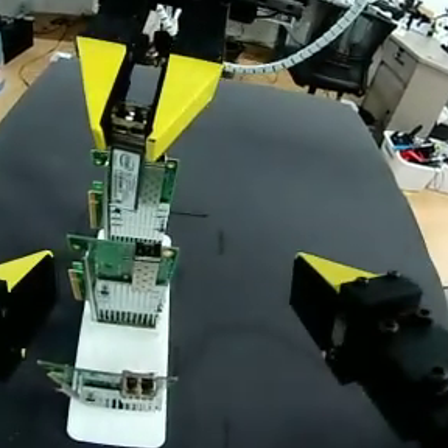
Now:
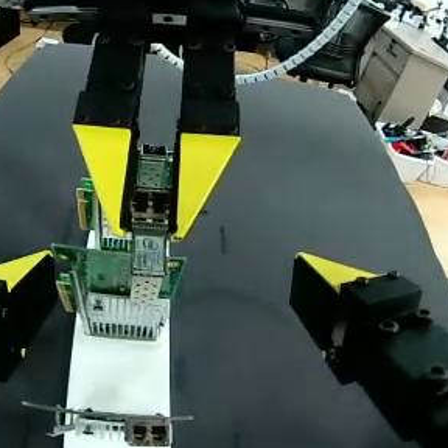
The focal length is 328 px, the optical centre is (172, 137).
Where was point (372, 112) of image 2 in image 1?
[381, 121]
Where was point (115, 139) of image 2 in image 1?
moved
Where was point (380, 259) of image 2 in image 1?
[379, 260]
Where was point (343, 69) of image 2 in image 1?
[351, 78]
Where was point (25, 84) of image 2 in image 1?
[39, 95]
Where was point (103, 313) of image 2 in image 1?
[109, 299]
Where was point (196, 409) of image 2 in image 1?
[191, 396]
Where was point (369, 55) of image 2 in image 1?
[377, 64]
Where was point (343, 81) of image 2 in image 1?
[351, 90]
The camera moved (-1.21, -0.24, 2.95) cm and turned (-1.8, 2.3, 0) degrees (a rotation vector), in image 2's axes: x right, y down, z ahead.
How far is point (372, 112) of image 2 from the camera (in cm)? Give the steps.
In image 1: (381, 121)
Lens distortion: too large to triangulate
Depth by eye ≈ 178.7 cm
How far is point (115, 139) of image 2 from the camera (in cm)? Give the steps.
In image 1: it moved, so can't triangulate
Depth by eye ≈ 11.0 cm
